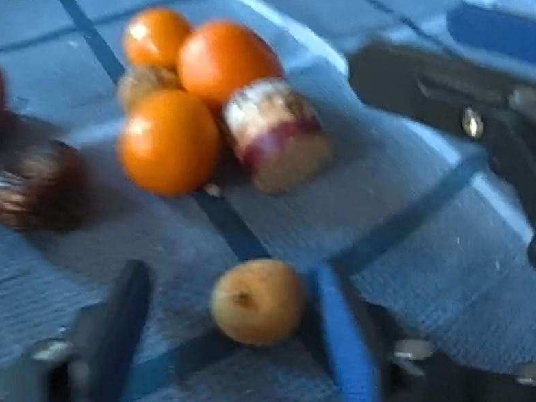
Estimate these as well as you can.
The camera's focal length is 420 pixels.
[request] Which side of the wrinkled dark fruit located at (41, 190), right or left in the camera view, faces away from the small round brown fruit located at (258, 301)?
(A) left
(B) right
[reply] (A) left
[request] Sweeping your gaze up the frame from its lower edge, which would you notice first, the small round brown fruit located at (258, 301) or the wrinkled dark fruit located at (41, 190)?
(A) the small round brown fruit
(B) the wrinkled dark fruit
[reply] (A) the small round brown fruit
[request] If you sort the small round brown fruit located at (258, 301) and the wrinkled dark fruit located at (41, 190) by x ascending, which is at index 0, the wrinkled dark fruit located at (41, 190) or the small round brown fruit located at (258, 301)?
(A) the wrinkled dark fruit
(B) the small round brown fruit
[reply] (A) the wrinkled dark fruit
